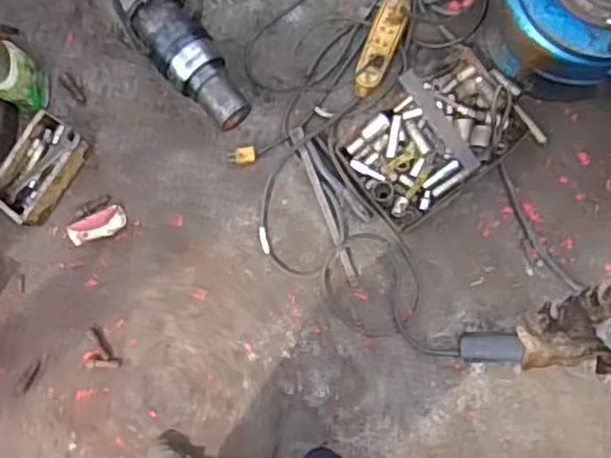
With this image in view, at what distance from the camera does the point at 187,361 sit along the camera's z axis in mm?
1358

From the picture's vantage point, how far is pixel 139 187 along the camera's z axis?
142.0cm

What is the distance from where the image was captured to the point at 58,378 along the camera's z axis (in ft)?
4.446

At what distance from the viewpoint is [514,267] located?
4.631 ft

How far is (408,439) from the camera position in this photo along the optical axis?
1323 millimetres

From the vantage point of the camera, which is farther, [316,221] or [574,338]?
[316,221]

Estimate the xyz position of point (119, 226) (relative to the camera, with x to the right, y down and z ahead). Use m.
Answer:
(-0.384, -0.001, 1.396)

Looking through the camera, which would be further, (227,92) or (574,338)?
(227,92)

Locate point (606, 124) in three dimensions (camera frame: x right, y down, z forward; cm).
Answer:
(59.8, -19.9, 144.9)

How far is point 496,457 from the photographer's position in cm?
132.9

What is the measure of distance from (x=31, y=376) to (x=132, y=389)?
8.41 inches

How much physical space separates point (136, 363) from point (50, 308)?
21.2 centimetres

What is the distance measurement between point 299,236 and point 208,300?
0.226 meters

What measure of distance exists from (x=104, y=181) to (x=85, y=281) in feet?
0.695

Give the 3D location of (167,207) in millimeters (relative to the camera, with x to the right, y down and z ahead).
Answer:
(-287, -39, 1412)

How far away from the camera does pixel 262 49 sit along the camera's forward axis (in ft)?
4.823

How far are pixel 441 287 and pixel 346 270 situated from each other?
19.4 centimetres

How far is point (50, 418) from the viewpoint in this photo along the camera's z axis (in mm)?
1342

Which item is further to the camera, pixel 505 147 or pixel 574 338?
pixel 505 147

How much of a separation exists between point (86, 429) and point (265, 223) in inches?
22.22

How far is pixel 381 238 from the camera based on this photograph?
55.02 inches
